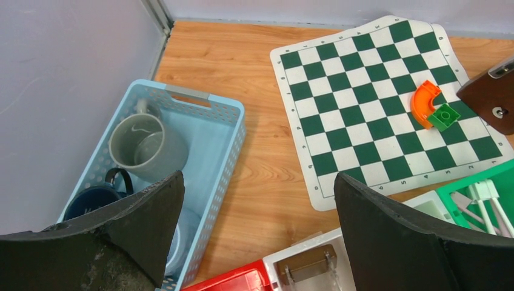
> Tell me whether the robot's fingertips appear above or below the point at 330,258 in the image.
above
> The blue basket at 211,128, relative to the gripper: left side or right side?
left
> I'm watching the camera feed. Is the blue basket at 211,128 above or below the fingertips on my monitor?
above
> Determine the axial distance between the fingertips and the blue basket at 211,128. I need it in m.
0.253
